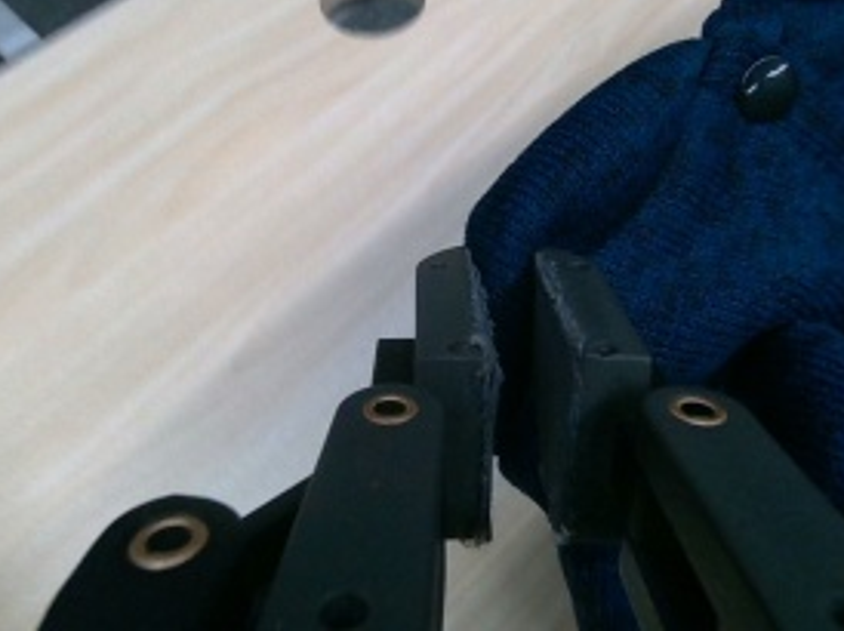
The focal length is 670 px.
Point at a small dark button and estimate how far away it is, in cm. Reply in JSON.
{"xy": [768, 84], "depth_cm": 10.5}
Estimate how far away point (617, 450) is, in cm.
7.6
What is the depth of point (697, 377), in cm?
9.6
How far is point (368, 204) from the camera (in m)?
0.263
